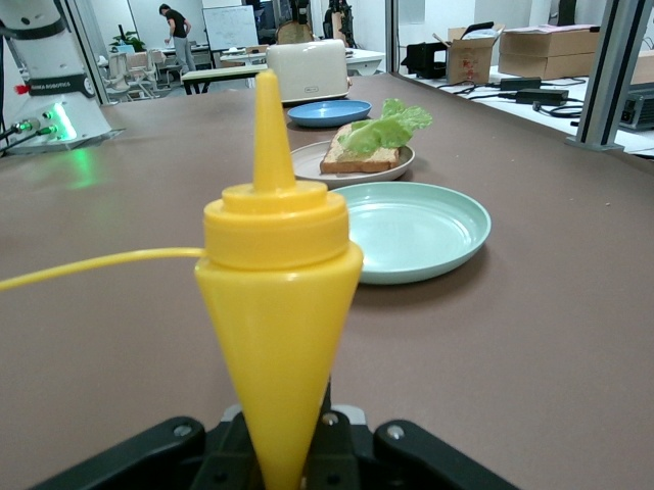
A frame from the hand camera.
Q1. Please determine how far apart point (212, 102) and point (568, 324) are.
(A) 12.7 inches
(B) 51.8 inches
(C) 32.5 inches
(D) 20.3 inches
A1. B

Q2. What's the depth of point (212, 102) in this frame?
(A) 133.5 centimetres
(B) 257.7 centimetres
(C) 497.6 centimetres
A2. A

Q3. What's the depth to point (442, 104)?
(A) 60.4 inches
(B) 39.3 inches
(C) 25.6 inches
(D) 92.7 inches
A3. B

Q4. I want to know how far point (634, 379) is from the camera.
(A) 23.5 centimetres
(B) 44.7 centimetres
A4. A

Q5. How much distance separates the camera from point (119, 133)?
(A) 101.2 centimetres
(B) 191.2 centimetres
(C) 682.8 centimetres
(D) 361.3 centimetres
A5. A

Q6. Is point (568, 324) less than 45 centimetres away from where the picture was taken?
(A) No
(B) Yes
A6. B

